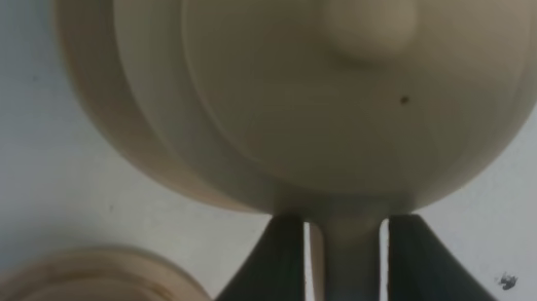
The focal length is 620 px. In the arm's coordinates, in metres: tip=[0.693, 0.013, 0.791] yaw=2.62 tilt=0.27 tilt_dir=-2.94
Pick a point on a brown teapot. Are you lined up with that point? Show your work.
Brown teapot: pixel (367, 13)
Where the gripper would land: (306, 143)
Error right in the picture ≈ 0.002 m
Error up in the picture ≈ 0.044 m
Picture right, in the arm's axes = (cos(yaw), sin(yaw)) = (cos(2.62), sin(2.62)) = (-0.867, 0.498)
Picture up, in the arm's axes = (-sin(yaw), cos(yaw)) = (-0.498, -0.867)
Move = error right × picture right + error up × picture up = 0.002 × (-0.867, 0.498) + 0.044 × (-0.498, -0.867) = (-0.024, -0.037) m
Target = tip + move = (0.693, 0.013) + (-0.024, -0.037) = (0.669, -0.024) m
Distance to move = √((-0.024)² + (-0.037)²) = 0.044 m
Lined up (within 0.02 m)? 0.044 ≥ 0.02, so no
